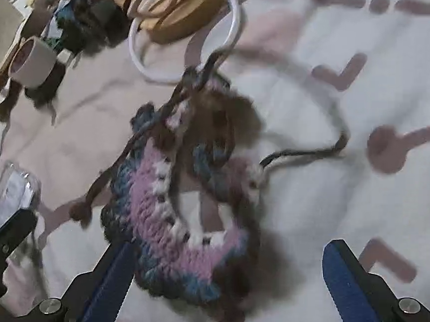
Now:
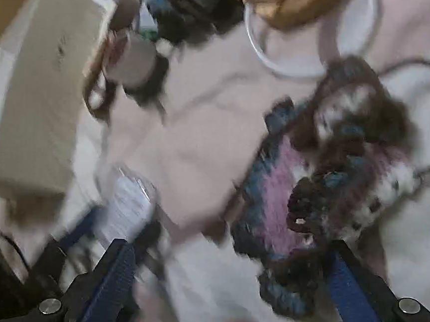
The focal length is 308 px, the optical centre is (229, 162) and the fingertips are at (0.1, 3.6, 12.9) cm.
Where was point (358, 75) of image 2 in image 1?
[207, 82]
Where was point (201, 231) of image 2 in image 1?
[71, 216]
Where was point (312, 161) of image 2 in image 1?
[171, 157]
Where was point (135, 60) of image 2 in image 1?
[37, 64]
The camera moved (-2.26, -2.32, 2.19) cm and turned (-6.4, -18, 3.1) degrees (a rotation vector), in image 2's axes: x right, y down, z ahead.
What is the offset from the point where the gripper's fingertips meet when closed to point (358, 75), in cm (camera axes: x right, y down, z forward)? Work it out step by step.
Same point in image 1: (207, 82)
Lens distortion: too large to triangulate
Depth ≈ 11.2 cm
Right of the camera ≈ 5.2 cm
Down from the camera ≈ -3.5 cm
Offset = (right, down, depth) - fingertips = (5.2, -3.5, 11.2) - (0.1, 3.6, 12.9) = (5.1, -7.1, -1.7) cm
Between the fingers? no
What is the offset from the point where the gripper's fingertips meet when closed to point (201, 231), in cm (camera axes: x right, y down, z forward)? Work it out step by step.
Same point in image 1: (71, 216)
Lens distortion: too large to triangulate
Depth ≈ 18.6 cm
Right of the camera = (x - centre x) × depth / focal length = (201 - 229) × 18.6 / 308 = -1.7 cm
Down from the camera = (y - centre y) × depth / focal length = (231 - 162) × 18.6 / 308 = 4.2 cm
Offset = (right, down, depth) - fingertips = (-1.7, 4.2, 18.6) - (0.1, 3.6, 12.9) = (-1.8, 0.6, 5.7) cm
Between the fingers? no
